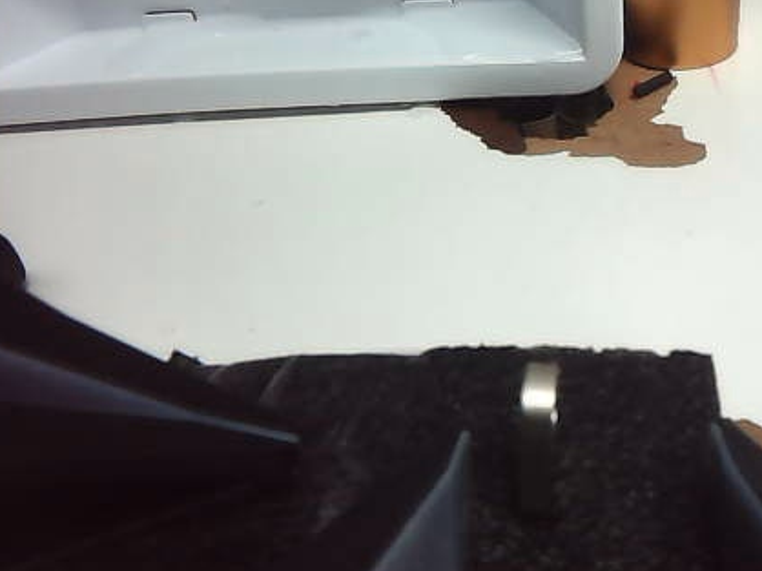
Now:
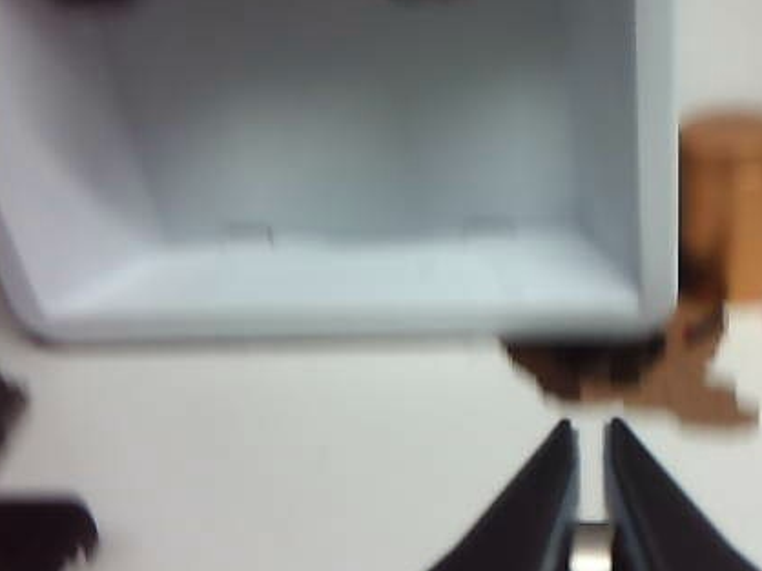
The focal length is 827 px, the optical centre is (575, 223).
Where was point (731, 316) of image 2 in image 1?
[679, 79]
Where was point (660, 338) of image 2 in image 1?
[607, 99]
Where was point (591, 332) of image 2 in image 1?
[535, 92]
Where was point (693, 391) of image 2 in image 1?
[640, 139]
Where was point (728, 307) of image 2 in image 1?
[676, 72]
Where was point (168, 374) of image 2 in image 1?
[95, 148]
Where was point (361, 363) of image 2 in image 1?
[298, 131]
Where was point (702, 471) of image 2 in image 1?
[647, 204]
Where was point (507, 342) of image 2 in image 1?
[449, 109]
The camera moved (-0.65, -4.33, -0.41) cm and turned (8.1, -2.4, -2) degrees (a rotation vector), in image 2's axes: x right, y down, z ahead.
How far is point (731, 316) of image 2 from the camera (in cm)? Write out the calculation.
In image 1: (679, 79)
Lens distortion: small
Without the rotation = (679, 79) rotated by (-8.1, 2.4, 2) degrees = (716, 201)
Shift in y = 201 - 316 = -115 px
Pixels from centre = 201 - 223 = -22 px
Depth = (focal length × move down - pixels from centre × move ahead) / shift = (827 × (-4.33) - (-22) × (-0.41)) / (-115) = (-3580.91 - 9.02) / (-115) = -3589.93 / (-115) = 31.2 cm
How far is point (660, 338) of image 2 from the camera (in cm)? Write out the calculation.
In image 1: (607, 99)
Lens distortion: small
Without the rotation = (607, 99) rotated by (-8.1, 2.4, 2) degrees = (644, 218)
Shift in y = 218 - 338 = -120 px
Pixels from centre = 218 - 223 = -5 px
Depth = (focal length × move down - pixels from centre × move ahead) / shift = (827 × (-4.33) - (-5) × (-0.41)) / (-120) = (-3580.91 - 2.05) / (-120) = -3582.96 / (-120) = 29.9 cm
